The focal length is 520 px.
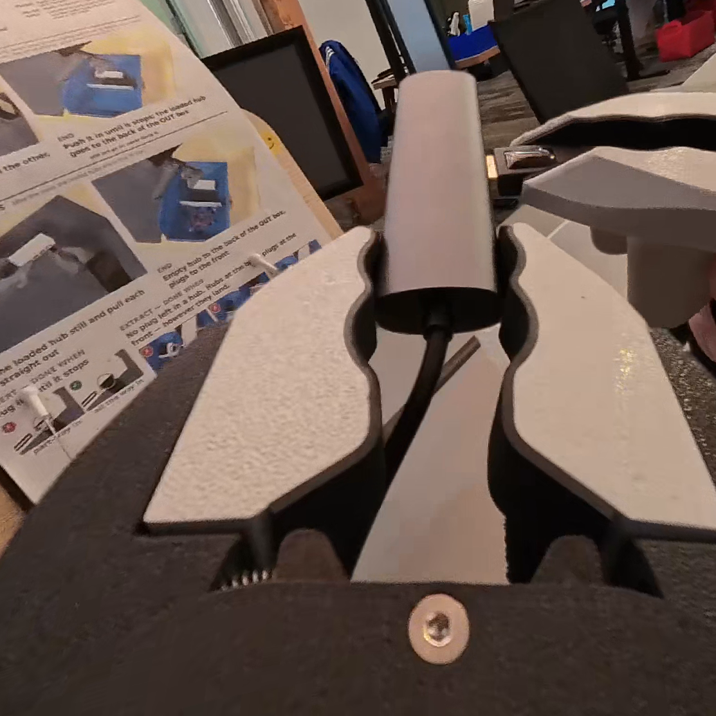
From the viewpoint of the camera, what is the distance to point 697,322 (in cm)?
17.9

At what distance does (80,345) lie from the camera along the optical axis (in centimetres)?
40.7

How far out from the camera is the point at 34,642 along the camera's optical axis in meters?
0.064

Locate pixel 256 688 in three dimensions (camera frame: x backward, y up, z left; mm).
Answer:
(-54, -27, 8)

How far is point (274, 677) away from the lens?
0.177 ft

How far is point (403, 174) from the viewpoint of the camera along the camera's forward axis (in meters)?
0.131

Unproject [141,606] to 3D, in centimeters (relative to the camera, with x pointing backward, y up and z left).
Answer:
(-6.5, -2.4, 2.1)

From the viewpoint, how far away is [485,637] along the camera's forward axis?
53 mm

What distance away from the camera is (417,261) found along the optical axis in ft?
0.369

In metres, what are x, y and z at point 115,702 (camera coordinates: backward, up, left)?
(-0.055, -0.028, 0.019)

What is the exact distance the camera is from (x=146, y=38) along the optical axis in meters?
0.451

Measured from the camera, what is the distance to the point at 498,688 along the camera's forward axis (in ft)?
0.165
